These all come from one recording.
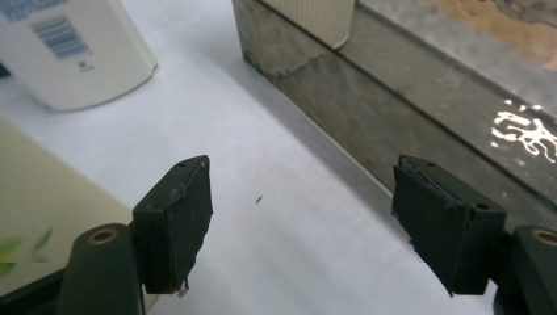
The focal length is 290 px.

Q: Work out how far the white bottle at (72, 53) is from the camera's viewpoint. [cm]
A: I'd say 20.7 cm.
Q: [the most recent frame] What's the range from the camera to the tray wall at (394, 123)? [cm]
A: Depth: 15.2 cm.
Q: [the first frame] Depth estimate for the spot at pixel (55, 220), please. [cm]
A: Roughly 9.0 cm from the viewpoint.
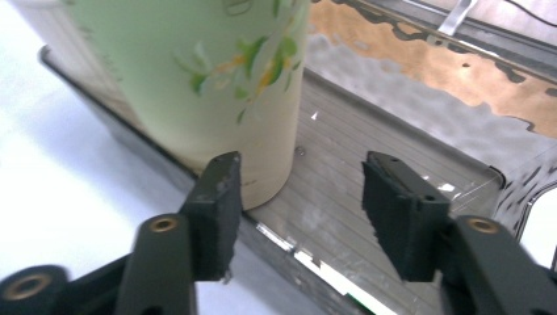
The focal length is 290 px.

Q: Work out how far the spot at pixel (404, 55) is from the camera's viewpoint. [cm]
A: Close to 18.5 cm.
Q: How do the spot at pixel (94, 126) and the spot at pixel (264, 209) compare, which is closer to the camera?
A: That's the spot at pixel (264, 209).
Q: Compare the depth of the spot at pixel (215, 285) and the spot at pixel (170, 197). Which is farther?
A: The farther one is the spot at pixel (170, 197).
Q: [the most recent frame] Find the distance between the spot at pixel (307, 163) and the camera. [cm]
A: Roughly 20.6 cm.
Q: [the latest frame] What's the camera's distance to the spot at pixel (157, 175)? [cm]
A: Approximately 20.2 cm.
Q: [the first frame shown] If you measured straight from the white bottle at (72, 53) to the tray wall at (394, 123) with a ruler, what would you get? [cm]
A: Somewhere around 22.7 cm.
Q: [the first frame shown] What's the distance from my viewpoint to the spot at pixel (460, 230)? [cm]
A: 6.8 cm from the camera.
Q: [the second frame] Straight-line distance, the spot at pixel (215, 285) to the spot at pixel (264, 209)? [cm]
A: It's about 5.4 cm.
